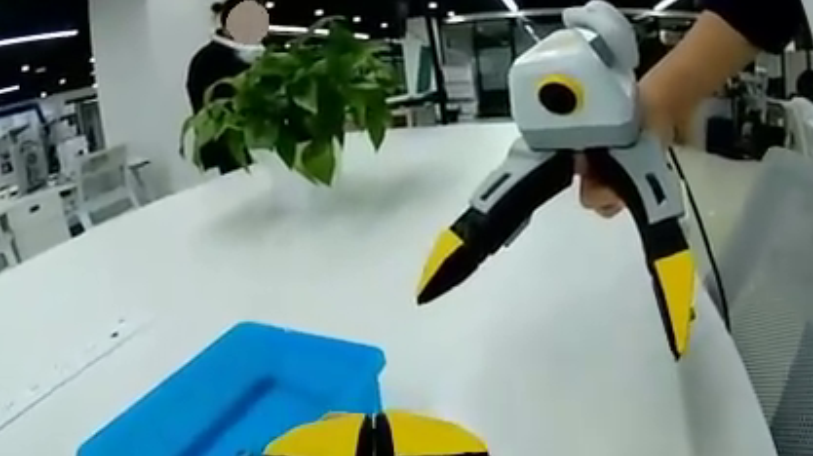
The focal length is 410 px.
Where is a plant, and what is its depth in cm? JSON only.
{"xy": [295, 100], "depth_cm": 58.7}
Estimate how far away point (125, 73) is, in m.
2.784
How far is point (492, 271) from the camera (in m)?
0.430
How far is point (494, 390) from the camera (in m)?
0.259
